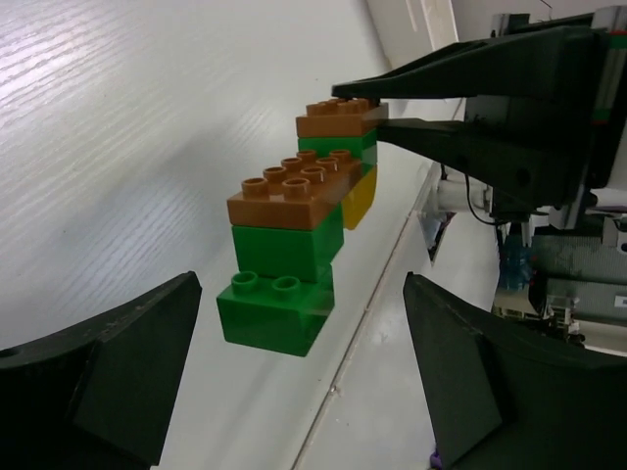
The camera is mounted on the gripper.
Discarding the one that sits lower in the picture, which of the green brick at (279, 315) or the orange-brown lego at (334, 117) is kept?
The orange-brown lego.

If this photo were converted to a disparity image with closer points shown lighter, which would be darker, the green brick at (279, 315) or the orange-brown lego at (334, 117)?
The orange-brown lego.

